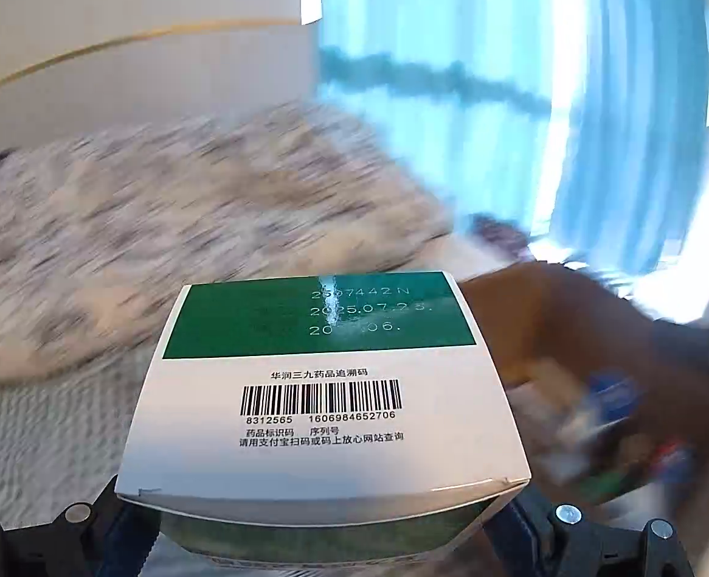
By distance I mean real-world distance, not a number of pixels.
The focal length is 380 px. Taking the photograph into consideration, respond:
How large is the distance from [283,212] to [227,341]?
20.63 inches

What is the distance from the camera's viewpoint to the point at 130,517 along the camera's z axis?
0.062 metres

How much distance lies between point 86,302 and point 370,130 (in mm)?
768

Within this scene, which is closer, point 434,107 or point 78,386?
point 78,386

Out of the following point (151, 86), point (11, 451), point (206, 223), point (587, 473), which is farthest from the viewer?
point (151, 86)

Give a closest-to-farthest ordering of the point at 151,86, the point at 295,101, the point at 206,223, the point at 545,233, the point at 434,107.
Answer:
the point at 206,223 < the point at 295,101 < the point at 151,86 < the point at 434,107 < the point at 545,233

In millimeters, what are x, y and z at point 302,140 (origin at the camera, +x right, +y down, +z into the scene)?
(-97, -292, 693)

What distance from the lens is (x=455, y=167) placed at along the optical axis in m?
1.726

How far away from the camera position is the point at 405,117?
4.831 ft

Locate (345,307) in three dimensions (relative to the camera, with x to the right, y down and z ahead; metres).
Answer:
(-0.002, 0.005, 0.103)

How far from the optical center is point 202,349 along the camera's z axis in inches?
3.55

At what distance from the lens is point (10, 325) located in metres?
0.369

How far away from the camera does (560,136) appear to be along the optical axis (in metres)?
1.878

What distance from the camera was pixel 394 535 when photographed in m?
0.075

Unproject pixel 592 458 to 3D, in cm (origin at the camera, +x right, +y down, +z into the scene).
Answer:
(20.6, 13.4, 24.6)

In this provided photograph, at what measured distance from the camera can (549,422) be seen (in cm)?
27.9

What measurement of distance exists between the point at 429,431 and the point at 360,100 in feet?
4.930

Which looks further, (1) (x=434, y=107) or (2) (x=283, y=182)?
(1) (x=434, y=107)

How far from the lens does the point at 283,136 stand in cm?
70.2

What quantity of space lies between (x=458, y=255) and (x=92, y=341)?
619 millimetres

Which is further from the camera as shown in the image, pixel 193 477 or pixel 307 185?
pixel 307 185

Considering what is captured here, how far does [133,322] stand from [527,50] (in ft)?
6.989

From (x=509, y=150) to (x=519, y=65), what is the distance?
1.619 ft
